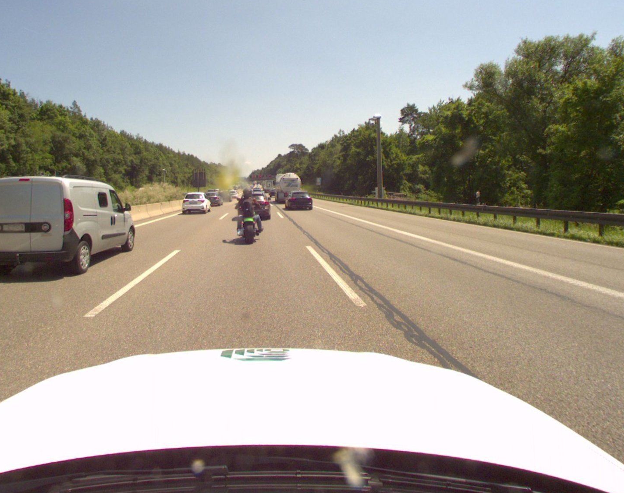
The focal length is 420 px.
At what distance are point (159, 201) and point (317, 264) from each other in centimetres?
2293

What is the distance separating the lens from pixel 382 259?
9.58 metres

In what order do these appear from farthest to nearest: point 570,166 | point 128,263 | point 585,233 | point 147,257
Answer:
point 570,166, point 585,233, point 147,257, point 128,263

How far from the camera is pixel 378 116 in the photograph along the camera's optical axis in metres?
38.8

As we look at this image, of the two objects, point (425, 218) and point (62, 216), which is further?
point (425, 218)

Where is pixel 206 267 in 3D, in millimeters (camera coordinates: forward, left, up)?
(8381, 2168, -414)

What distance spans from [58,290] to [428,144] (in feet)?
135

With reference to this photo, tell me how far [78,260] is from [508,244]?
10484 mm

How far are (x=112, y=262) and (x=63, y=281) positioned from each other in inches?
71.2

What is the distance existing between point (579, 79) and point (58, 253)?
32415 mm

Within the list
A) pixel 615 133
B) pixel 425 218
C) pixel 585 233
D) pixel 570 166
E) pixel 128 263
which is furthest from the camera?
pixel 570 166

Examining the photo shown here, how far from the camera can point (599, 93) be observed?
25823 millimetres

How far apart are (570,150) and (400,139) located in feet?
184

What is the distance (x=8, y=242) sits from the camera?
21.6ft

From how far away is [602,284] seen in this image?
7331 mm

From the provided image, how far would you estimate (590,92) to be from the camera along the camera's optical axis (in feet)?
84.8

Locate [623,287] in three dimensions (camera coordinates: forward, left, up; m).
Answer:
(7.10, -4.46, -0.53)

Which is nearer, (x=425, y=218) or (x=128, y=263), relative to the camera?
(x=128, y=263)

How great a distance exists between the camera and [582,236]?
44.1 feet

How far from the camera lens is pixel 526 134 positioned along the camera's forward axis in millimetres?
33539

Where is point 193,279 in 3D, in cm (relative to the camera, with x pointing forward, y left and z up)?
(725, 211, -56)

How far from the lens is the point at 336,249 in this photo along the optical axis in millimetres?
10882

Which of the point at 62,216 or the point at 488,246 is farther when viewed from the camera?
the point at 488,246
